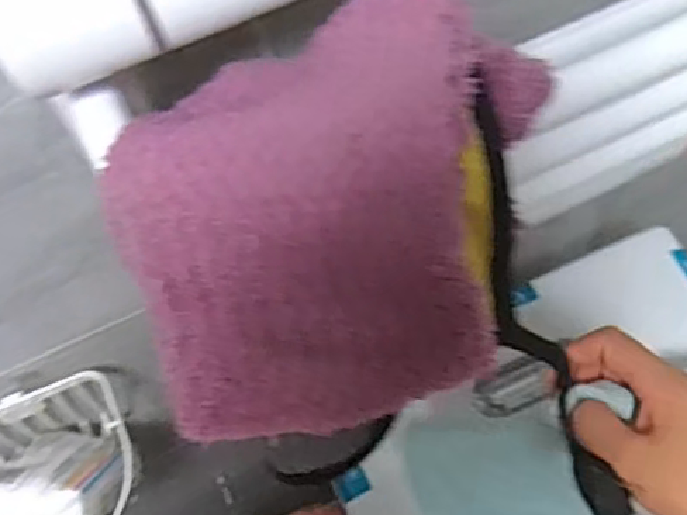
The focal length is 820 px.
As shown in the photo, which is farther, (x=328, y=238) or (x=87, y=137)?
(x=87, y=137)

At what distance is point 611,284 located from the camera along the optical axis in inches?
28.40

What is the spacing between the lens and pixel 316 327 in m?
0.267

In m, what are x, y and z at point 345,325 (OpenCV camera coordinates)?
(0.001, 0.022, 0.268)

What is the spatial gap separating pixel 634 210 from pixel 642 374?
25.56 inches

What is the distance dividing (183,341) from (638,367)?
24.9 cm

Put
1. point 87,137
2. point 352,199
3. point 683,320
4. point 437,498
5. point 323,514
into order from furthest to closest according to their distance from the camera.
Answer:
point 683,320, point 437,498, point 323,514, point 87,137, point 352,199

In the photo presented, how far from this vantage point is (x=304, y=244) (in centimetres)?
25.8

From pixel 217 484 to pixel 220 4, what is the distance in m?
1.074

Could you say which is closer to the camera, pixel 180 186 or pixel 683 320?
pixel 180 186

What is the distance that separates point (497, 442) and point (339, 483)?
0.174 meters

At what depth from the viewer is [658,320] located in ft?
2.290

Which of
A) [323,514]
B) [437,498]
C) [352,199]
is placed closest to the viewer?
[352,199]

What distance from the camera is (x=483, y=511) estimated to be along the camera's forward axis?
555 mm

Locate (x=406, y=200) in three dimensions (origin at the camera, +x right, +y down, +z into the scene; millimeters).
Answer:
(19, -17, 249)

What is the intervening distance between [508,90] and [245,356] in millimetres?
122

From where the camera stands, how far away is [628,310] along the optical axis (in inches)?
27.80

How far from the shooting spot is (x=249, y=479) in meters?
1.282

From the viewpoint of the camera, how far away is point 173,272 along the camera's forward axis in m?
0.259

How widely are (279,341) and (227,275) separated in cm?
2.8

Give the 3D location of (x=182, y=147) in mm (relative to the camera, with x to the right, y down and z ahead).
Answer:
(-52, -36, 268)

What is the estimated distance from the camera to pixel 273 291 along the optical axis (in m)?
0.262

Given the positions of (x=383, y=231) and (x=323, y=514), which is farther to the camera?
(x=323, y=514)
